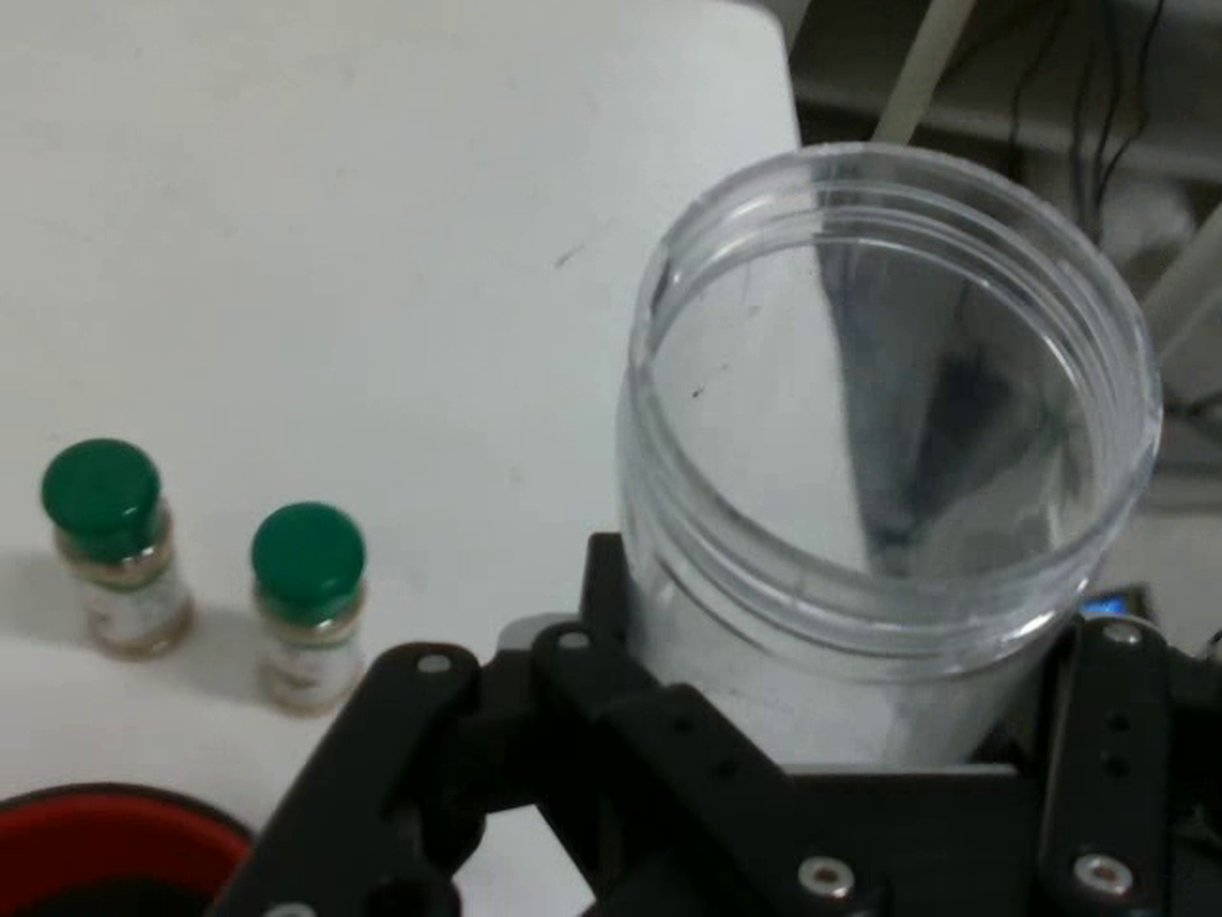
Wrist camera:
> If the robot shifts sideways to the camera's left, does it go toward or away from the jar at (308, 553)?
toward
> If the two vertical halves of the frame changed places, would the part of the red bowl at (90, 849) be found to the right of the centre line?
yes
